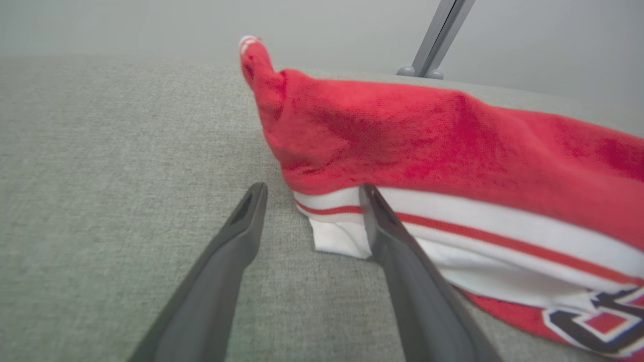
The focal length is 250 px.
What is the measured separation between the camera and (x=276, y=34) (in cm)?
46.6

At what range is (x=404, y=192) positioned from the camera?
9.8 centimetres

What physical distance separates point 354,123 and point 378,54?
50.0 cm

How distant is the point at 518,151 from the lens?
77 millimetres

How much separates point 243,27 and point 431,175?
1.620 feet

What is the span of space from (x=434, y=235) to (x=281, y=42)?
1.622ft

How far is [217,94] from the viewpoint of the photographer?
0.588ft

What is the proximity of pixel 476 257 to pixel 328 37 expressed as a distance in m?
0.49

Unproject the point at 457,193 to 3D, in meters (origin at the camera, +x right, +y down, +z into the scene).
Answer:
(0.050, 0.007, 0.089)

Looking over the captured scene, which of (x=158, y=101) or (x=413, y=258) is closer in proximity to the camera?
(x=413, y=258)

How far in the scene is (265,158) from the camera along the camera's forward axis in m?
0.14

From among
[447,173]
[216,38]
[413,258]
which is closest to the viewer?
[413,258]

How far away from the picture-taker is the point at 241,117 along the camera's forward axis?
162 millimetres

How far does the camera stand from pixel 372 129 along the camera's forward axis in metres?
0.08

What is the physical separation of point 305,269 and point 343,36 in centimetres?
49.0

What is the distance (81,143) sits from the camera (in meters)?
0.13

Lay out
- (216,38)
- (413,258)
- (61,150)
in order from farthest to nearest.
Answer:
(216,38)
(61,150)
(413,258)

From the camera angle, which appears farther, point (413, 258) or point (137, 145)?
point (137, 145)

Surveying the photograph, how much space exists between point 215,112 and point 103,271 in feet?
0.35

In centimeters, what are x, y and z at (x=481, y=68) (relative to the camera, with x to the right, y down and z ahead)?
(36.5, -24.2, 54.3)

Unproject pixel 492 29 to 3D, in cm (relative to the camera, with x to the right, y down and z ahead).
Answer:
(34.7, -29.4, 47.6)

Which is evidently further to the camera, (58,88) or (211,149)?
(58,88)

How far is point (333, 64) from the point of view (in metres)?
0.52
